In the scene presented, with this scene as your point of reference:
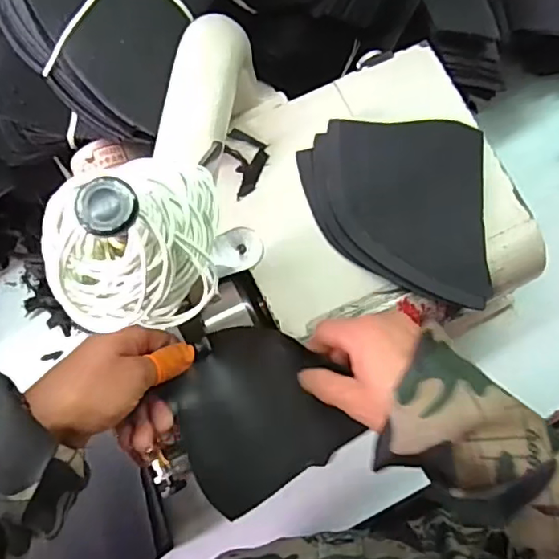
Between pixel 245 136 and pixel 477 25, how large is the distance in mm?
224

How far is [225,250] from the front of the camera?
1.416 ft

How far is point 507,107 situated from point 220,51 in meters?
0.401

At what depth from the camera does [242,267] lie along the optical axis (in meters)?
0.432

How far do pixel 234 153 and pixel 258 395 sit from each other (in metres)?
0.190

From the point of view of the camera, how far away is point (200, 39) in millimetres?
354

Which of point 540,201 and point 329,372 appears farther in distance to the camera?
point 540,201

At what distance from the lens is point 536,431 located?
317 millimetres

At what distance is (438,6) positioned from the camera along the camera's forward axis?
47.9 cm

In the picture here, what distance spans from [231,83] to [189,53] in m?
0.032

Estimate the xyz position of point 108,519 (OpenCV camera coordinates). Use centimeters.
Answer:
(-15.2, 21.3, 49.2)

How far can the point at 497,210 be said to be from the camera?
43.9 centimetres

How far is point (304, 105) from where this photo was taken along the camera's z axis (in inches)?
18.02

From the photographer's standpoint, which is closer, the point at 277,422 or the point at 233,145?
the point at 277,422

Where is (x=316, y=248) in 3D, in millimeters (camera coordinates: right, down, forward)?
(29, -24, 435)

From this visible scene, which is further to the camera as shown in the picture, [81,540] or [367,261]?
[81,540]

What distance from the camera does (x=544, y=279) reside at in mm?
577

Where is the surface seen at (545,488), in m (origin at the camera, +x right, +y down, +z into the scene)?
(0.145, 0.114, 0.303)

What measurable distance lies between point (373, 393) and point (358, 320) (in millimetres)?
53

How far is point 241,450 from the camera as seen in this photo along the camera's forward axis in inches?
15.19

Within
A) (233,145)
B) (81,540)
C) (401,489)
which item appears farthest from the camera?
(401,489)

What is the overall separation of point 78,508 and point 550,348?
48.0cm

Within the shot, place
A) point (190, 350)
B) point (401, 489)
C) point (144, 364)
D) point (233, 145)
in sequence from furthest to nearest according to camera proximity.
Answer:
point (401, 489)
point (233, 145)
point (190, 350)
point (144, 364)
